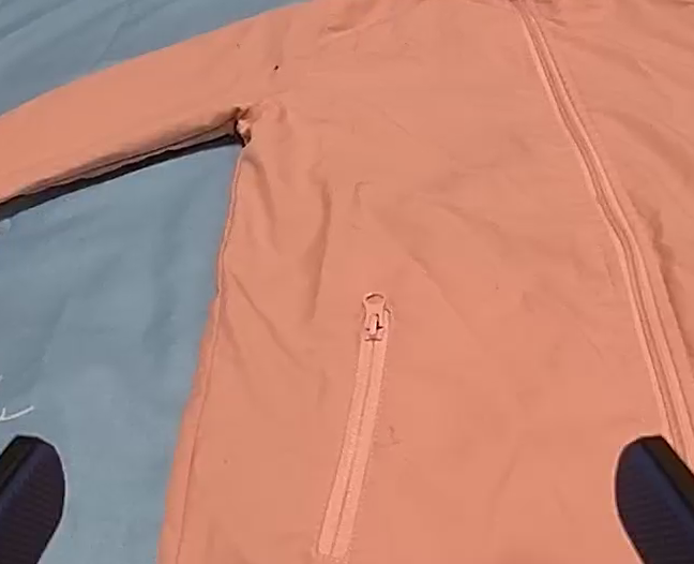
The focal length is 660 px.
1. Determine whether the surface at column 282, row 32 or the surface at column 670, row 414 is closer to the camera.
The surface at column 670, row 414 is the nearer one.
2. Compared with the surface at column 553, row 466, is the surface at column 596, row 183 closer to the camera?
No.
3. How far into the scene is the surface at column 169, row 469, counting from the camera in centimetres?
That's 26.4 cm.
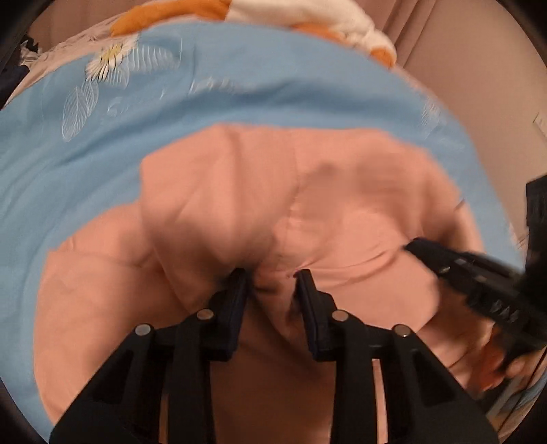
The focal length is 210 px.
4. Determine whether the surface at column 365, row 97 or the surface at column 187, row 287 is closer to the camera.
The surface at column 187, row 287 is the nearer one.
5. Compared with the surface at column 383, row 96, is the surface at column 143, row 240 closer to the camera?
Yes.
6. How far into the scene is the surface at column 171, row 102, counting from the camera in centimetres?
That's 13.0 cm.
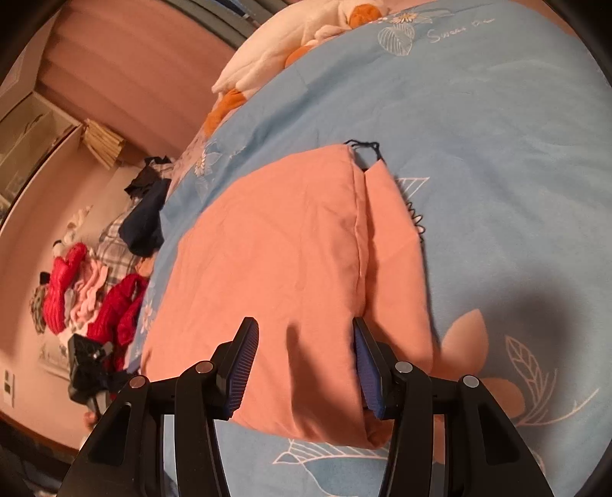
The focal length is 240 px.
7. Determine whether the surface at column 427, row 152 or the surface at column 336, row 444 is closer to the camera.
The surface at column 336, row 444 is the nearer one.
8. Compared with the surface at column 482, row 289, is the surface at column 340, row 162 closer to the camera?
No.
9. How far into the scene is the surface at column 291, row 162, counting from the camera in centimetres?
That's 21.5 cm.
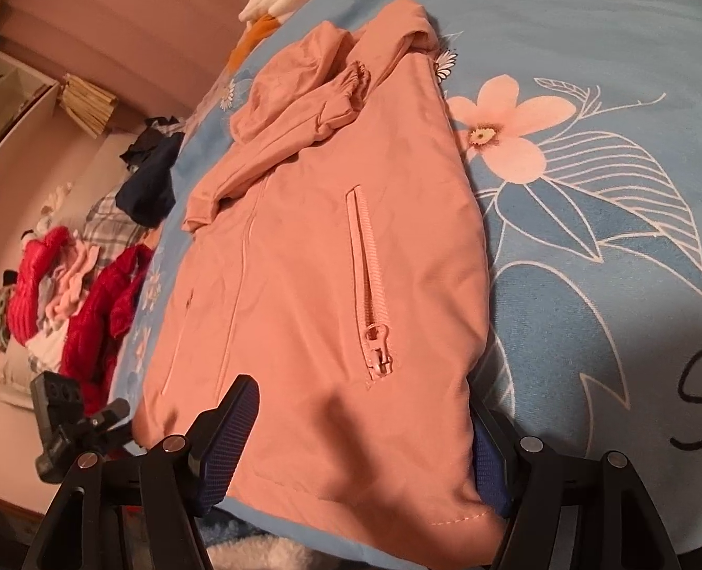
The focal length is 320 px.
10. Determine whether the surface at column 76, row 346 or the surface at column 275, row 138 is closer to the camera.
The surface at column 275, row 138 is the nearer one.
11. Compared with the surface at column 587, row 200, is the surface at column 337, row 199 closer to the camera?
No.
12. How far into the scene is the surface at column 136, row 113, counting from the camera in centimetres?
That's 116.2 cm.
